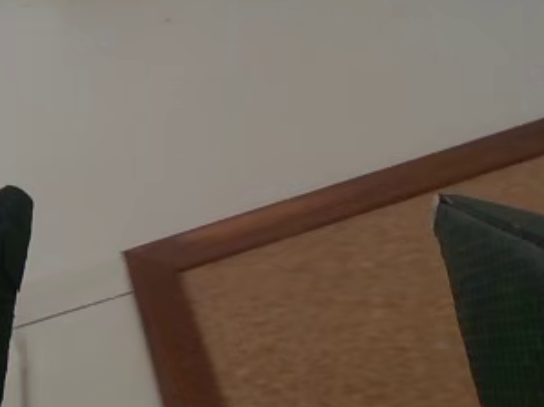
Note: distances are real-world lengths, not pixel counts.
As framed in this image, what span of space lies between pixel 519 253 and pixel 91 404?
0.591ft

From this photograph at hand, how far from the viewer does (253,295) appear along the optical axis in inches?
9.82

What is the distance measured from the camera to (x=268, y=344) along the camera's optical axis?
233 millimetres

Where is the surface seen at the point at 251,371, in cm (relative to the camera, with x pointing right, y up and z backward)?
(-0.7, -5.2, -22.5)

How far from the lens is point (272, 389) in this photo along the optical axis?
0.219 m

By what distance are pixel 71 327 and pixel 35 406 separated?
0.034 meters

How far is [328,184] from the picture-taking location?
1.005 ft

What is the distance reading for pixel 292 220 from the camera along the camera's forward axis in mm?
276

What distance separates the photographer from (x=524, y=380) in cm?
8.4

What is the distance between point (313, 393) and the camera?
21.7cm

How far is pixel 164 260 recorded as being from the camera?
0.889ft

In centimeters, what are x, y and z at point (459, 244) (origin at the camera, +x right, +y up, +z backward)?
(2.5, -0.6, -10.4)

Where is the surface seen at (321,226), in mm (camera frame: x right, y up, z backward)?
(18, -8, -272)

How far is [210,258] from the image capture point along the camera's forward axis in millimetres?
267
